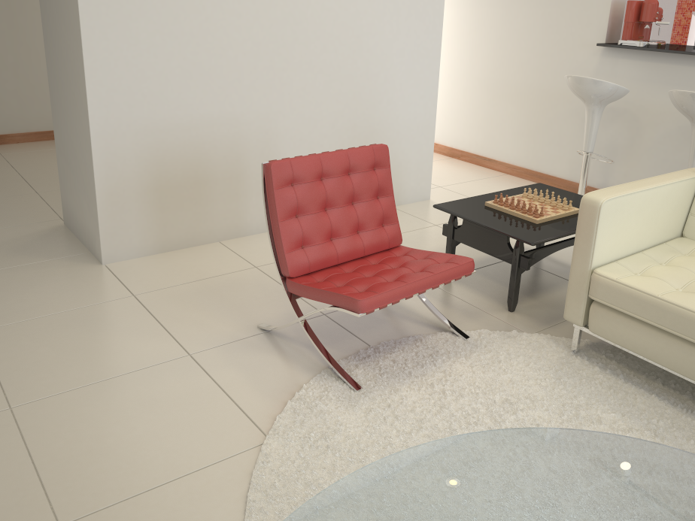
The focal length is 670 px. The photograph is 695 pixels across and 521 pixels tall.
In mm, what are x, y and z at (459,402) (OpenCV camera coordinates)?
(435, 551, 2627)

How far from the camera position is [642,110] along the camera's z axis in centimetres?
479

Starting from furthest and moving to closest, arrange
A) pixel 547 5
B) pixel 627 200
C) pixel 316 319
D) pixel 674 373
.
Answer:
pixel 547 5 > pixel 316 319 > pixel 627 200 > pixel 674 373

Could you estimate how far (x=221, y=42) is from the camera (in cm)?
374

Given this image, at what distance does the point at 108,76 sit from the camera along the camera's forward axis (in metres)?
3.44

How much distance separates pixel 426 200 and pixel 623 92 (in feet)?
5.26

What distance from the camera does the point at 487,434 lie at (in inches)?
70.6

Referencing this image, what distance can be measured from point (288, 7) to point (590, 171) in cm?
279

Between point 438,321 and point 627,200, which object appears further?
point 438,321

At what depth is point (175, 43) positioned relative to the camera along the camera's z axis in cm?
359

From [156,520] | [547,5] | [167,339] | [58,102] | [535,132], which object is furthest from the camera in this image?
[535,132]

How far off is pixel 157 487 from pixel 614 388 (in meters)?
1.79

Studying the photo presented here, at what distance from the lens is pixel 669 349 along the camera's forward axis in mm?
2567

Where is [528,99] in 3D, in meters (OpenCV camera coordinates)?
(1.55, -1.38, 5.60)

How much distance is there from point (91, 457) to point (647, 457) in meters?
1.72

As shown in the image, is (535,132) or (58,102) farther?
(535,132)

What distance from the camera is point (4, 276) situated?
3.60 meters

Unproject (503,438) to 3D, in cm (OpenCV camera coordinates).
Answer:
(41, 47, 178)

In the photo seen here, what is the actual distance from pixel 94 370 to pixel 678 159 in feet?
13.3

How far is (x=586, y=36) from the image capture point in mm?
5029

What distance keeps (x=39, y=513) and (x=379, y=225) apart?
5.92 ft

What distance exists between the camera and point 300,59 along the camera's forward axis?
4.07 metres

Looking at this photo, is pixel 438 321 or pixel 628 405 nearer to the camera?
pixel 628 405
